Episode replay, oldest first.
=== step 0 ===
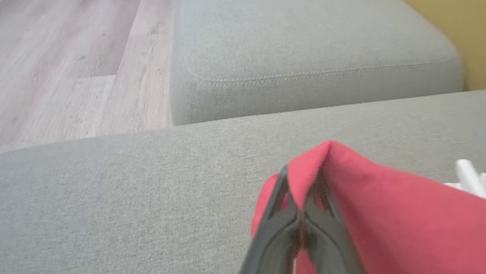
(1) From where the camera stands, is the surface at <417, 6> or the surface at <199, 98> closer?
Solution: surface at <199, 98>
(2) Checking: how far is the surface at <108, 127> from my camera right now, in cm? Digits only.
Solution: 93.0
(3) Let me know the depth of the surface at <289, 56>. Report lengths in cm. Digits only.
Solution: 49.3
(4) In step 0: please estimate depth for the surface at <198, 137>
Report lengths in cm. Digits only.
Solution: 33.8
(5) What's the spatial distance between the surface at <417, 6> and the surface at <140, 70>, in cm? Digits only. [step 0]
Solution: 93.3
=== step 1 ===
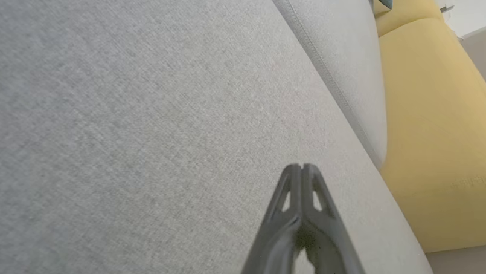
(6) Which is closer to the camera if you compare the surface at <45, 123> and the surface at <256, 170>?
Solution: surface at <45, 123>
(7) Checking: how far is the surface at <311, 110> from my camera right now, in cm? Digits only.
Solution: 34.5
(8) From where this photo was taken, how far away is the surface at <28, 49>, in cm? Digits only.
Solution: 14.8
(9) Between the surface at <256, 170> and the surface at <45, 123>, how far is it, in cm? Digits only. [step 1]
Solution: 13.3
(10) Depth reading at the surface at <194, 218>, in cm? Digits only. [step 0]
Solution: 25.0
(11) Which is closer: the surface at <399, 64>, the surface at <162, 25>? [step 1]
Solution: surface at <162, 25>
